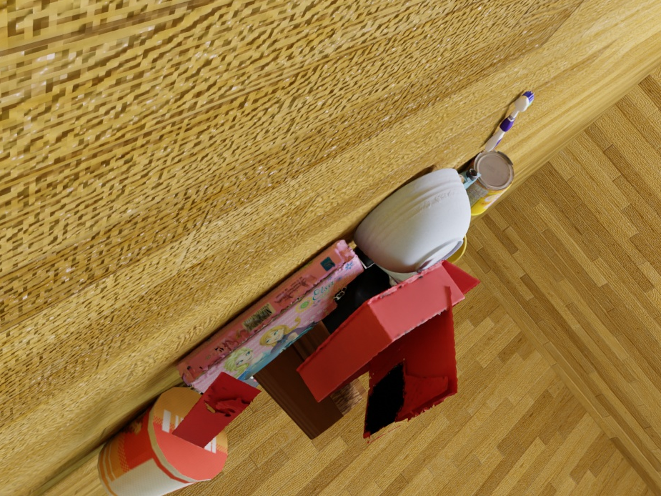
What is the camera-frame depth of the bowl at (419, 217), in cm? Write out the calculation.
Opposite edges: (356, 245), (466, 190)
Physical size parallel to the image plane ≈ 14.6 cm
Apparent size = √((466 − 356)² + (245 − 190)²) = 123 px
Focal length ≈ 660 px
Distance from the camera = focal length × physical size / apparent size = 660 × 14.6 / 123 = 78.3 cm
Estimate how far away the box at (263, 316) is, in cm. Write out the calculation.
Opposite edges: (192, 387), (357, 259)
Physical size parallel to the image plane ≈ 23.4 cm
Apparent size = √((357 − 192)² + (387 − 259)²) = 209 px
Distance from the camera = focal length × physical size / apparent size = 660 × 23.4 / 209 = 73.9 cm
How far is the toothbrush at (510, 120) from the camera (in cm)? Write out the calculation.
Opposite edges: (531, 91), (482, 151)
Physical size parallel to the image plane ≈ 9.7 cm
Apparent size = √((531 − 482)² + (151 − 91)²) = 77 px
Distance from the camera = focal length × physical size / apparent size = 660 × 9.7 / 77 = 83.1 cm
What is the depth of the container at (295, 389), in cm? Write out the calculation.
Opposite edges: (287, 348), (342, 417)
Physical size parallel to the image plane ≈ 12.3 cm
Apparent size = √((342 − 287)² + (417 − 348)²) = 88 px
Distance from the camera = focal length × physical size / apparent size = 660 × 12.3 / 88 = 92.3 cm
